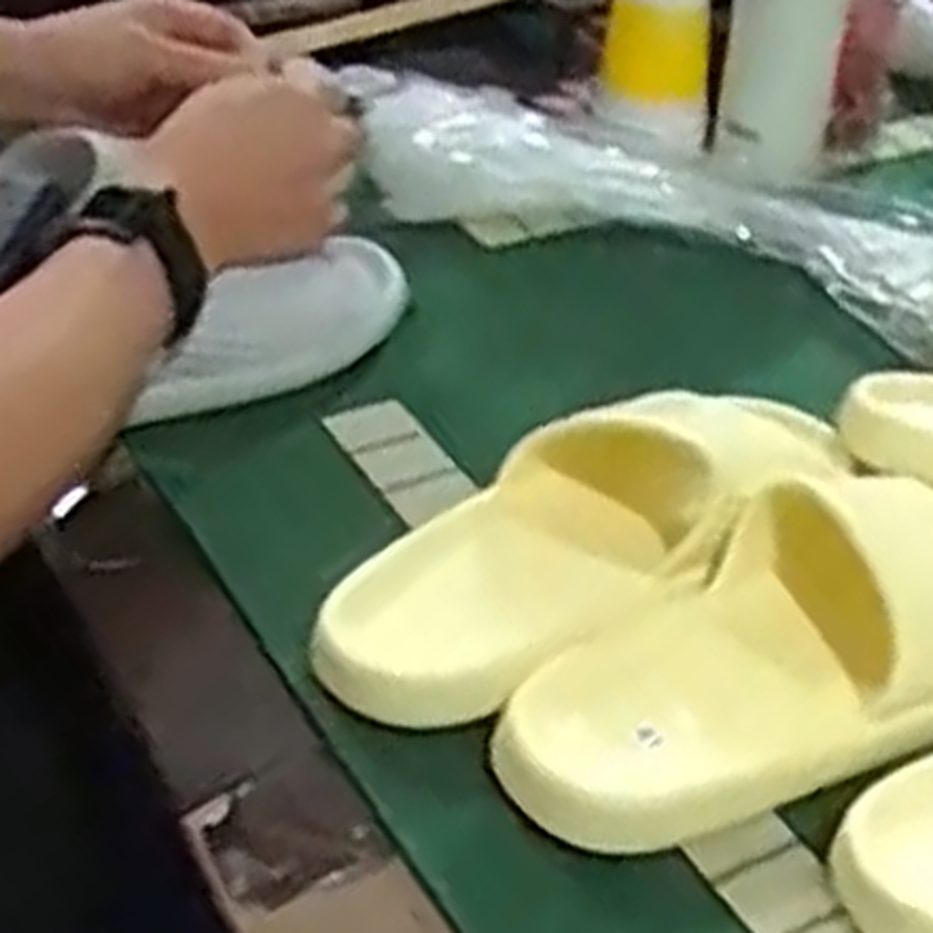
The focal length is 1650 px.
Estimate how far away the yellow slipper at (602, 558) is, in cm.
66.7
